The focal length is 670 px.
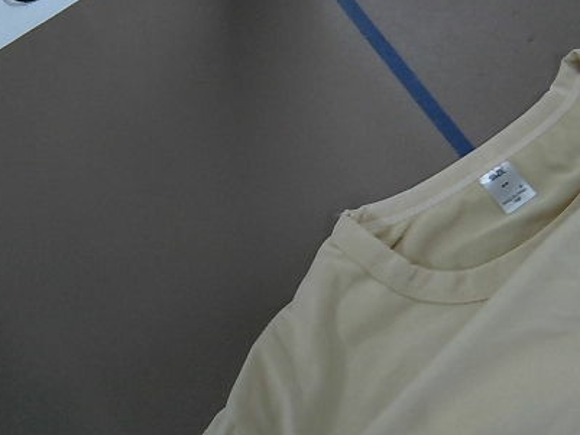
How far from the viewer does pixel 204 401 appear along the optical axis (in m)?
0.40

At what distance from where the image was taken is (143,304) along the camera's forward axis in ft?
1.38

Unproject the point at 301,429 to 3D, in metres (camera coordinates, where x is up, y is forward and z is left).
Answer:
(-0.118, 0.381, -0.006)

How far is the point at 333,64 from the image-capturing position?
44.4cm

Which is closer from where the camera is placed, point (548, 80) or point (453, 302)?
point (453, 302)

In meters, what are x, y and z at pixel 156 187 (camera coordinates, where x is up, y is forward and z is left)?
(0.020, 0.443, 0.089)

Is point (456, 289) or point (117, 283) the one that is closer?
point (456, 289)

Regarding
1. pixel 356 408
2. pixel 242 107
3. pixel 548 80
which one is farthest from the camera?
pixel 242 107

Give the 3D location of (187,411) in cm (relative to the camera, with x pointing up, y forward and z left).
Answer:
(-11.4, 39.9, 6.1)

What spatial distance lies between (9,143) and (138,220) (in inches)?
4.83

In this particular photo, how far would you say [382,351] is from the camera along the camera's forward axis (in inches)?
15.15

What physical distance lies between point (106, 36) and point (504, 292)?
32.8cm

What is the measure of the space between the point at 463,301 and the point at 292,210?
0.375ft

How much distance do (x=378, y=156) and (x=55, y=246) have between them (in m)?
0.22

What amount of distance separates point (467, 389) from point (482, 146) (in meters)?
0.14

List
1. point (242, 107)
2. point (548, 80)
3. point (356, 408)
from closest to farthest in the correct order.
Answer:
point (356, 408) < point (548, 80) < point (242, 107)

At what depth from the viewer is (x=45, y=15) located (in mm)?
546

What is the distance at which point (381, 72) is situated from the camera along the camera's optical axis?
43.6 centimetres

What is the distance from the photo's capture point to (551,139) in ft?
1.32

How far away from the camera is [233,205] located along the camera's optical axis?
0.43 meters

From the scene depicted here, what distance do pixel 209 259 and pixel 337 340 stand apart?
9.5 cm

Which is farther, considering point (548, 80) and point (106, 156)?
point (106, 156)

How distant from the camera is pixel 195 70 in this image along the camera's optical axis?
463 millimetres
